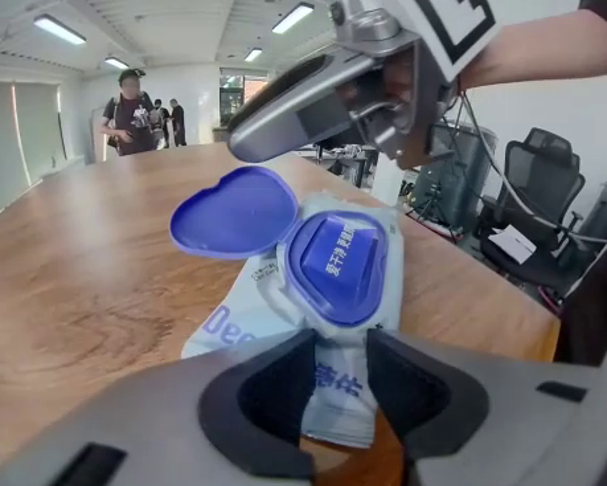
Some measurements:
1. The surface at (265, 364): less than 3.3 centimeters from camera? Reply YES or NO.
NO.
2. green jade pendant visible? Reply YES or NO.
NO.
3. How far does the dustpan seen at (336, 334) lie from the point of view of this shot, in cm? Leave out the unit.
Not in view.
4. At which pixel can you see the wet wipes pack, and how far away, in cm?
(234, 317), 10.5 centimeters
